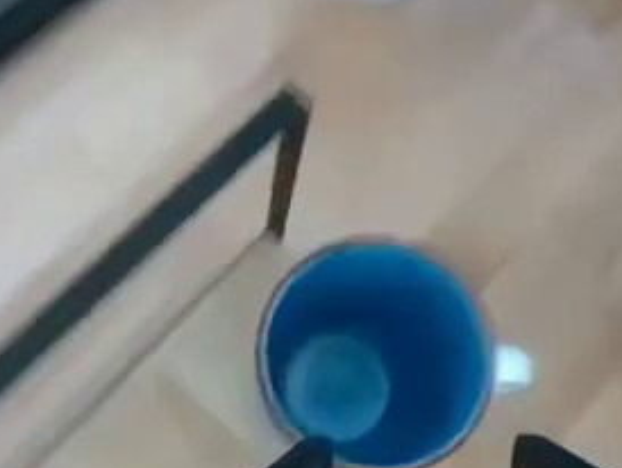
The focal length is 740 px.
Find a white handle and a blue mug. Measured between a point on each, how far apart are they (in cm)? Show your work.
White handle: at (514, 362), depth ≈ 43.7 cm
Blue mug: at (382, 360), depth ≈ 33.9 cm
Offset in the image plane ≈ 8.2 cm
Depth offset = 43.7 - 33.9 = 9.8 cm
Distance = √(offset in the image plane² + depth offset²) = √(8.2² + 9.8²) = 12.8 cm
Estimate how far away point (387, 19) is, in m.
0.476
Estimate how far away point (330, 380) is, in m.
0.348
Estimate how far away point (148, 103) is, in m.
0.434
